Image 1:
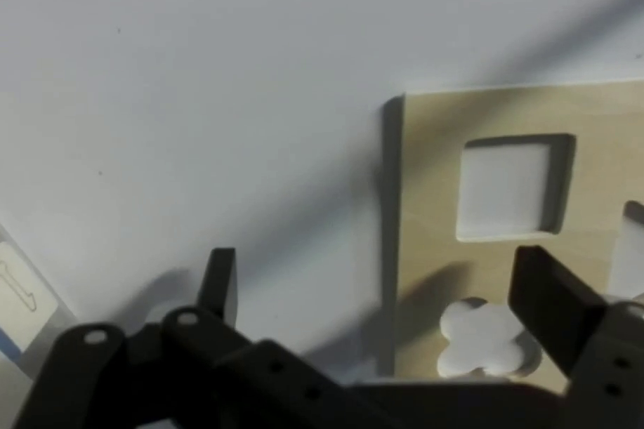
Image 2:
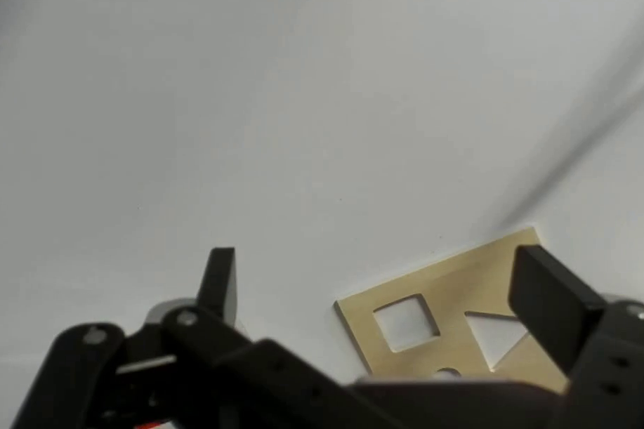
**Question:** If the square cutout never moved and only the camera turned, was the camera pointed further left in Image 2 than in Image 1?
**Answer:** No

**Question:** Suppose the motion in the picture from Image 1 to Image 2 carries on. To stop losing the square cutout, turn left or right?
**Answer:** Left

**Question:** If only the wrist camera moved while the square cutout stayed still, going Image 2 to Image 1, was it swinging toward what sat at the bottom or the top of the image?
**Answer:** The bottom

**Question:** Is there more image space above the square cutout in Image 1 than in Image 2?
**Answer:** No

